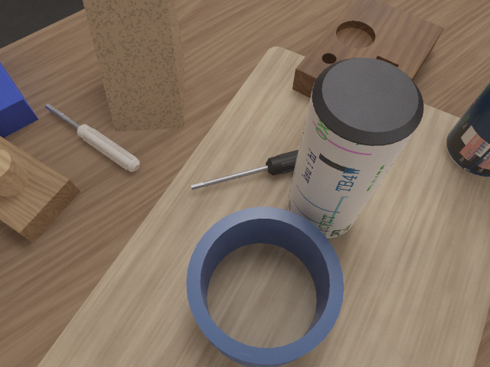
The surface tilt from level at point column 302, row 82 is 90°.
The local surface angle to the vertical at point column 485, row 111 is 0°.
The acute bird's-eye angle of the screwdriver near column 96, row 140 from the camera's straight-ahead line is 54°.
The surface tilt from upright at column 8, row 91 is 90°.
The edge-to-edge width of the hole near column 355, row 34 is 0.035 meters.
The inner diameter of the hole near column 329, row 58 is 0.013 meters.
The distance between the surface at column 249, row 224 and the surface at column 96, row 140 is 0.153 meters.
